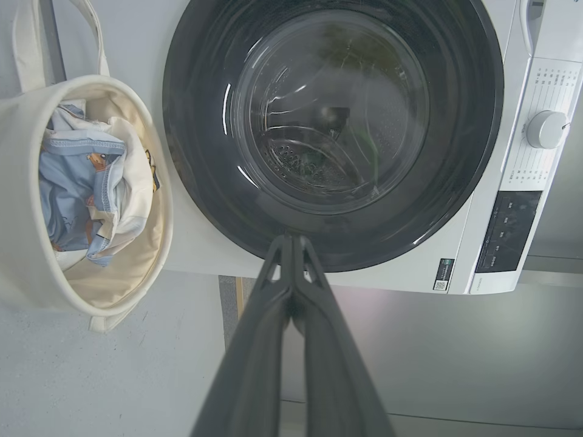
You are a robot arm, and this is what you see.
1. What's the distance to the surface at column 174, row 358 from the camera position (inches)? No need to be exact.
Approx. 42 inches
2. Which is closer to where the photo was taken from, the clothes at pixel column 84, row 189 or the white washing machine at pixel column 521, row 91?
The clothes
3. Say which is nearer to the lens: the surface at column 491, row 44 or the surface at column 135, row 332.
The surface at column 491, row 44
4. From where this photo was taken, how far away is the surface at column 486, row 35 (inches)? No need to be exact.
Approx. 14 inches
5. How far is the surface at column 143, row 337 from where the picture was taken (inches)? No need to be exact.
Approx. 35 inches
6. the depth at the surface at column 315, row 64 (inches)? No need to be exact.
Approx. 18 inches
